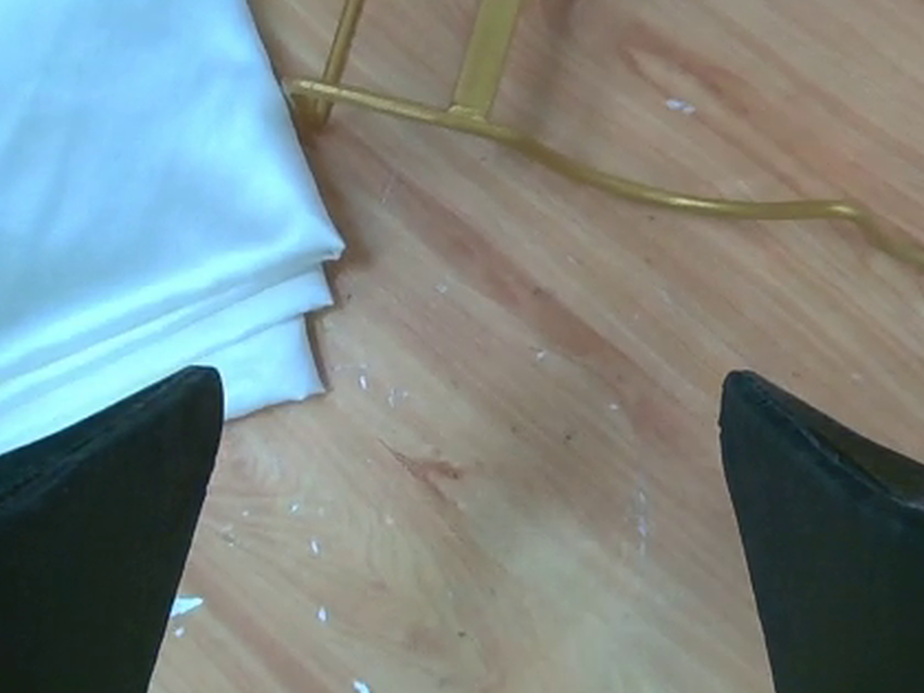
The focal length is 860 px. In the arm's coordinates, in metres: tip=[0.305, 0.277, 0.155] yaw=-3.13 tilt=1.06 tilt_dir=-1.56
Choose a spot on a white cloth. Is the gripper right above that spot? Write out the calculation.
White cloth: at (62, 203)
Spot straight below the gripper: (479, 417)
Gap right in the picture ~ -0.135 m
Gap up in the picture ~ 0.067 m
Picture right, in the arm's axes = (cos(yaw), sin(yaw)) = (cos(-3.13), sin(-3.13)) = (-1.000, -0.012)
Picture up, in the arm's axes = (-sin(yaw), cos(yaw)) = (0.012, -1.000)
Move = gap right * picture right + gap up * picture up = -0.135 * (-1.000, -0.012) + 0.067 * (0.012, -1.000) = (0.136, -0.065) m
New position = tip + move = (0.305, 0.277) + (0.136, -0.065) = (0.441, 0.212) m
Length of the move = sqrt(0.136**2 + (-0.065)**2) = 0.151 m
Lined up (within 0.02 m)? 0.151 >= 0.02, so no
